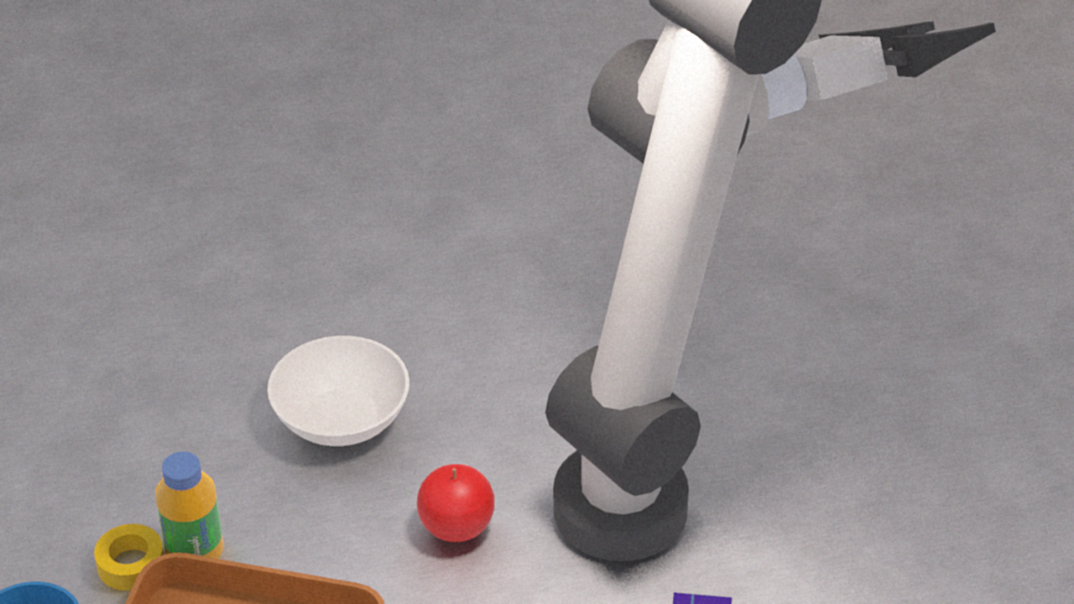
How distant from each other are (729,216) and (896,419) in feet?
0.972

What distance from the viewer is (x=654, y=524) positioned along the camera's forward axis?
189.9 cm

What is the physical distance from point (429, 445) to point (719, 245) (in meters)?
0.365

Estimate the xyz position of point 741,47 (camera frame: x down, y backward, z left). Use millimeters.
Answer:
(-176, -1632, -141)

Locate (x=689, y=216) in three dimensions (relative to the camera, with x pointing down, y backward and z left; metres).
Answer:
(-0.063, -1.737, -0.112)

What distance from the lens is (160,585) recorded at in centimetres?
189.5

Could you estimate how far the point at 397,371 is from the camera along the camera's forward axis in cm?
203.4

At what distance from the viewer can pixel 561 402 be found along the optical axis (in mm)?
1867

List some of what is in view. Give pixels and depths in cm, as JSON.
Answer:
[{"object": "bowl", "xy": [338, 389], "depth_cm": 205.7}]

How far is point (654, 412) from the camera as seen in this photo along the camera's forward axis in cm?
182.7

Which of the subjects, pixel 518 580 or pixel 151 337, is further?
pixel 151 337

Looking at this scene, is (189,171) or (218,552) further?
(189,171)

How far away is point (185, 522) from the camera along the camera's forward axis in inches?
73.78

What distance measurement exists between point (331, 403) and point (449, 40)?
53.5 centimetres

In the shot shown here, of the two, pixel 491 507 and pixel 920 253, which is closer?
pixel 491 507

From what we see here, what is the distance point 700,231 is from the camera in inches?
68.83

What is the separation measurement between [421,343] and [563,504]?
0.259 metres

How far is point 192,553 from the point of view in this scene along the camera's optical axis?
1.900 metres
